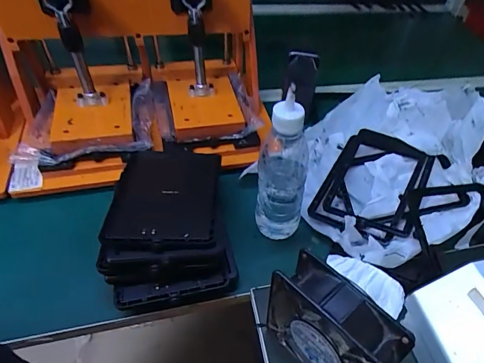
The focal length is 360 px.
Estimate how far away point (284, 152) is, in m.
0.40
